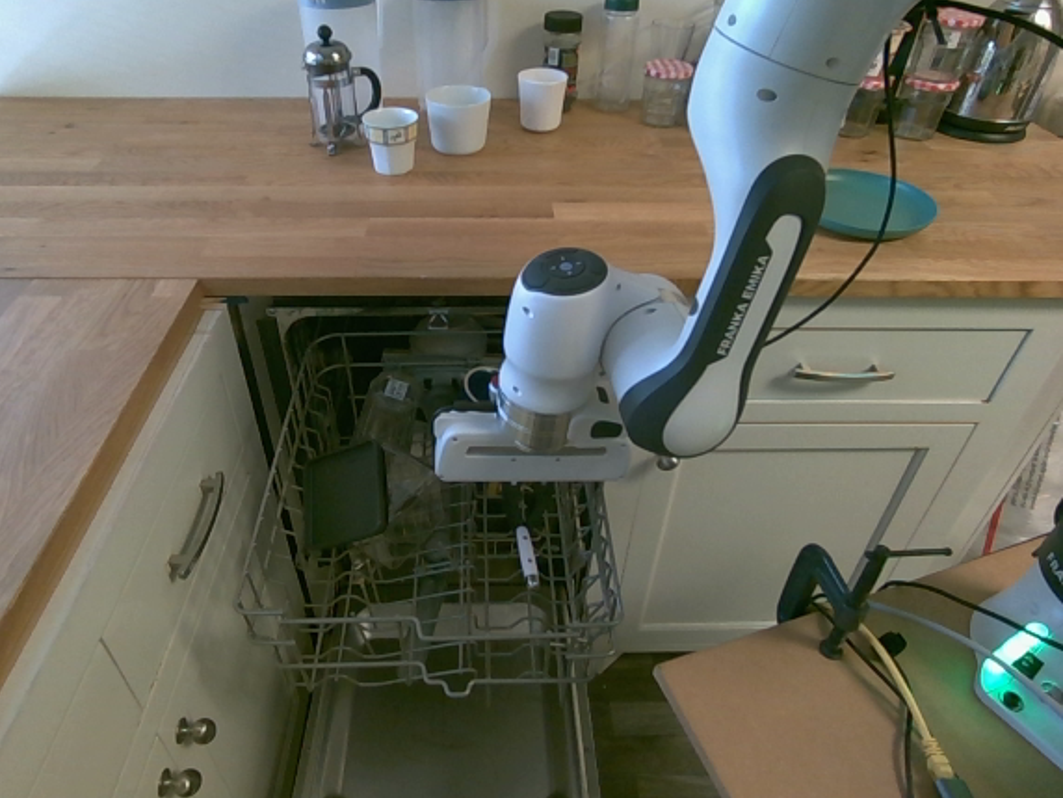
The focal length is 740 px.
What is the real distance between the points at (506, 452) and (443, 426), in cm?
6.9
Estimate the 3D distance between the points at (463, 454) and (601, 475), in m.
0.145
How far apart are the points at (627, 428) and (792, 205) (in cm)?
19.5
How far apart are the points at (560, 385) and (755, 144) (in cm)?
25.7
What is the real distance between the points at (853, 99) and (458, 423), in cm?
41.7
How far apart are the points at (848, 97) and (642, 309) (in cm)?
21.8
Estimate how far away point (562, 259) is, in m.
0.618
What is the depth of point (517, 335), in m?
0.626
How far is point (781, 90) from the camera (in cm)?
45.7
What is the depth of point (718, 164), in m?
0.483
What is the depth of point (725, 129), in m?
0.479
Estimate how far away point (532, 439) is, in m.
0.681
